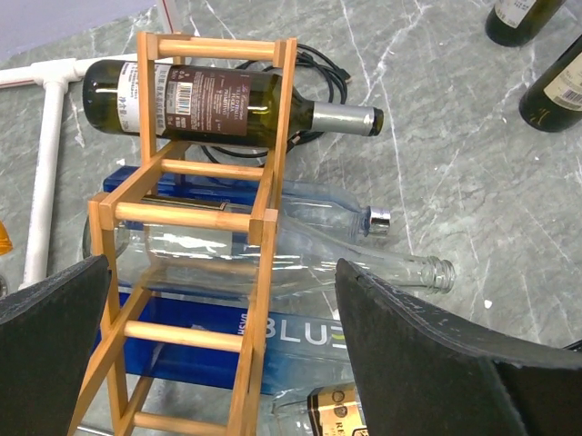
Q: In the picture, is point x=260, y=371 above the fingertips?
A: No.
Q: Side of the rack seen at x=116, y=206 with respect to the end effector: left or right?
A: Left.
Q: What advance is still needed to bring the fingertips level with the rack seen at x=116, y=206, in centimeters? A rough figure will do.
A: 10 centimeters.
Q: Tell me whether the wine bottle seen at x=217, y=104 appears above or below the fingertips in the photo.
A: Above.
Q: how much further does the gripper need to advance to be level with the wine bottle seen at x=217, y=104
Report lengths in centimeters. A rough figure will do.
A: 23 centimeters.
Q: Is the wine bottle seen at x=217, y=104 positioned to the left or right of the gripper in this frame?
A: Left.
